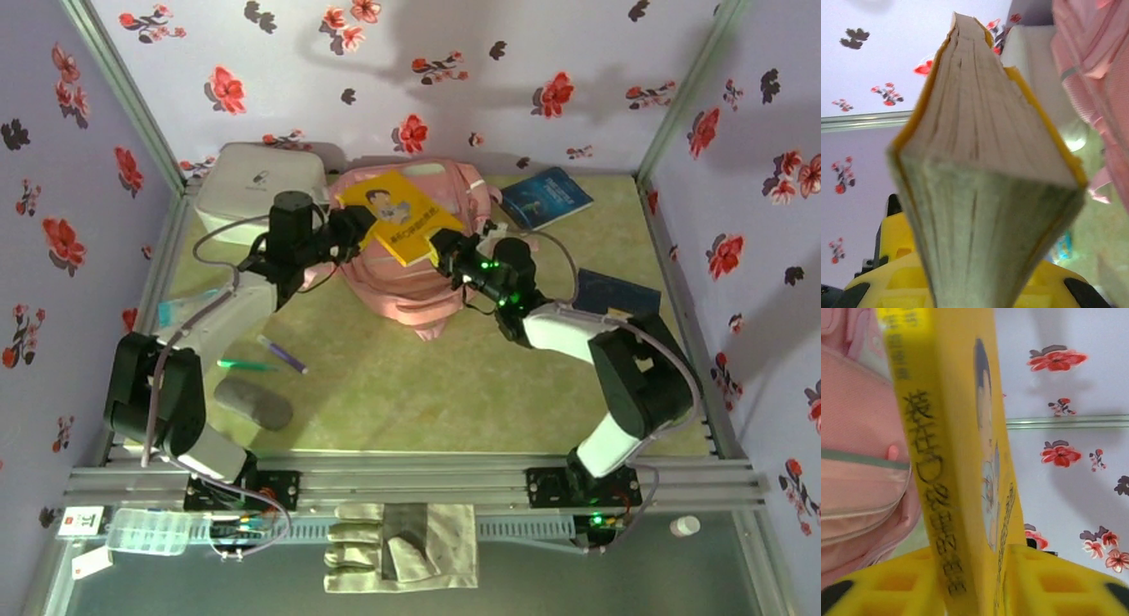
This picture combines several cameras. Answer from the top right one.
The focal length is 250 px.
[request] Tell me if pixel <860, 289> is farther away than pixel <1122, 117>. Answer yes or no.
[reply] No
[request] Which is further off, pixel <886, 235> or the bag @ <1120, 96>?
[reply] The bag @ <1120, 96>
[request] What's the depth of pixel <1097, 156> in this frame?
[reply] About 385 mm
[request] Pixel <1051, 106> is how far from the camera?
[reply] About 399 mm
